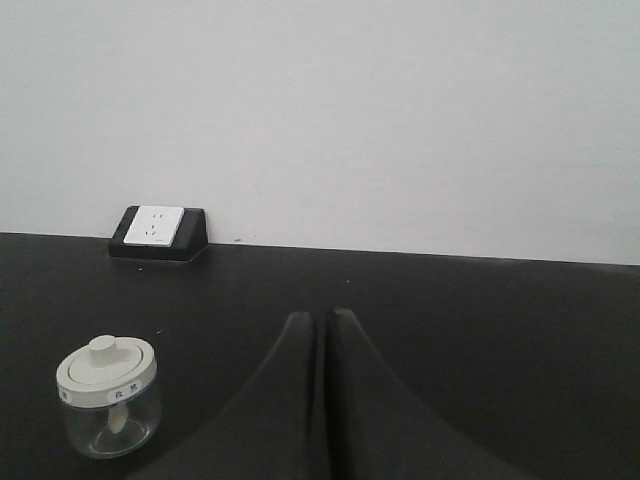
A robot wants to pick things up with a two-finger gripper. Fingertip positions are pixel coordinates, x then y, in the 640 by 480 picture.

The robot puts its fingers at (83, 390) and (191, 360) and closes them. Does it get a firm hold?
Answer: No

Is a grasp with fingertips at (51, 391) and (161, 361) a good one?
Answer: Yes

